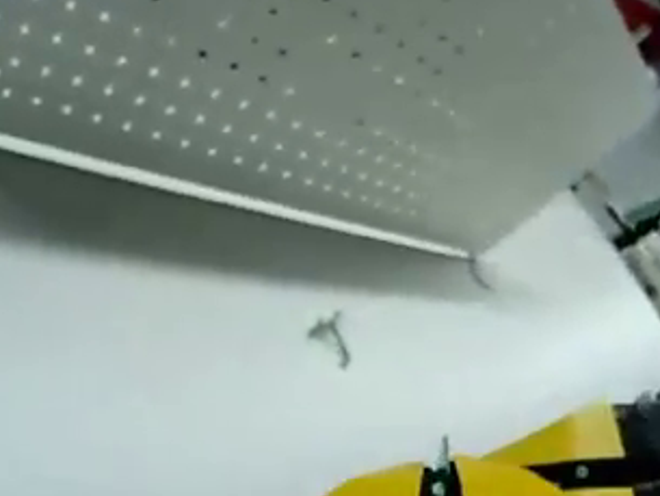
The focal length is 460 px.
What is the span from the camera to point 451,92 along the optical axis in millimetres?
390

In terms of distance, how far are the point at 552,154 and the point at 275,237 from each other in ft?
1.160

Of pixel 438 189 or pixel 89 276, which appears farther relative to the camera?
pixel 438 189

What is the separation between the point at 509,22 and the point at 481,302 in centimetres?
39.7

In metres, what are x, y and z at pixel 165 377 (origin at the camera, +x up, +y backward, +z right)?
(-0.083, -0.281, -0.111)

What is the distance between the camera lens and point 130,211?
13.61 inches

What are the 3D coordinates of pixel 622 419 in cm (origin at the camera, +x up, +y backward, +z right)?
(-5.6, -11.7, 9.0)

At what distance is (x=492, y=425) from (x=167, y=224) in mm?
383

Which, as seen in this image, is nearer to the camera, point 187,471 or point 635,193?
point 187,471

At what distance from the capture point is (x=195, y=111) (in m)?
0.333

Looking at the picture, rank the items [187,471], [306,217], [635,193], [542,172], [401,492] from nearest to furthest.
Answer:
[401,492], [187,471], [306,217], [542,172], [635,193]

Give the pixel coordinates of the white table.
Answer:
[14, 432]

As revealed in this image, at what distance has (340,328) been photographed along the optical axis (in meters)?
0.414

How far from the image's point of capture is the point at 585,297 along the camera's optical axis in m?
0.982

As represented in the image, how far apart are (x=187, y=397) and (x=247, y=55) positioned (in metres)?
0.234

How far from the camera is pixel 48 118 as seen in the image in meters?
0.288

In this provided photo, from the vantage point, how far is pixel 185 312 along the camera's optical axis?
0.323 m

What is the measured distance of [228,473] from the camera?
263mm
